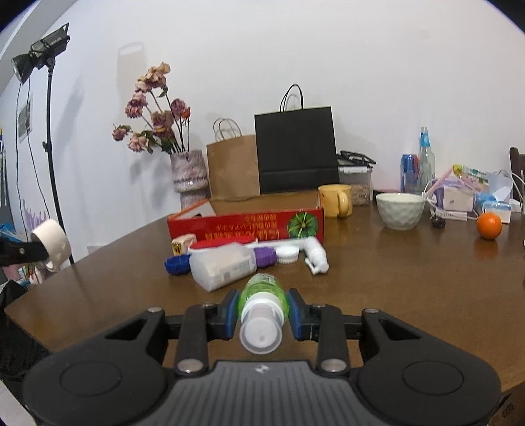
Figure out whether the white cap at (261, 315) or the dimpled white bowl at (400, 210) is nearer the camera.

Going with the white cap.

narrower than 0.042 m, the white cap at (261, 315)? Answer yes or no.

Yes

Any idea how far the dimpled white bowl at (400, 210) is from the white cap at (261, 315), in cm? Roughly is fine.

approx 47 cm

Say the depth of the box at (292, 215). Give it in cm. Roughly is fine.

46 cm, roughly.

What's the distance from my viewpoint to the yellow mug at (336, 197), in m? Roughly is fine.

I'd say 0.62 m.

